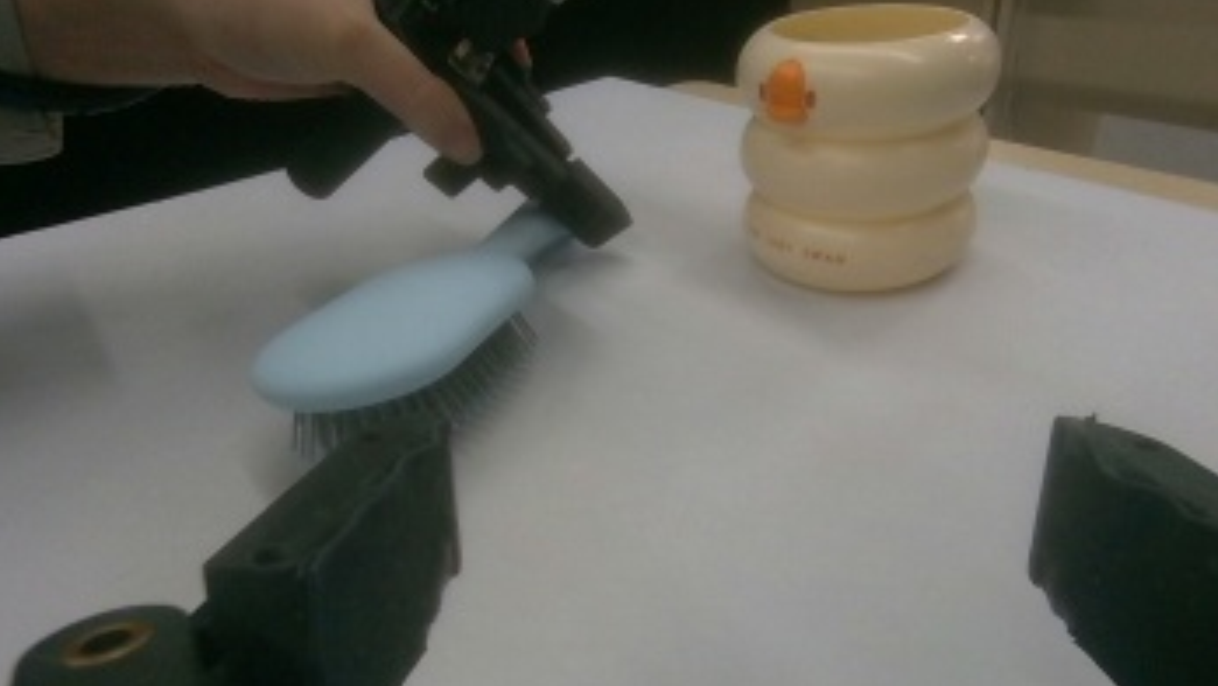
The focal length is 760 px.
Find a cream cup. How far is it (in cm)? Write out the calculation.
Location: (869, 155)
Edges: (743, 148), (988, 148)
Span in pixels = 988 - 743 = 245 px
True span ~ 9.8 cm
Distance = focal length * true span / span in pixels = 760 * 9.8 / 245 = 30.4 cm
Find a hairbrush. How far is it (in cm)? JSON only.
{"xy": [397, 323], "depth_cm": 24.6}
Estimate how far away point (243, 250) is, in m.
0.399
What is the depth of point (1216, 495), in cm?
7.6
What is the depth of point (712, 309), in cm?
32.2
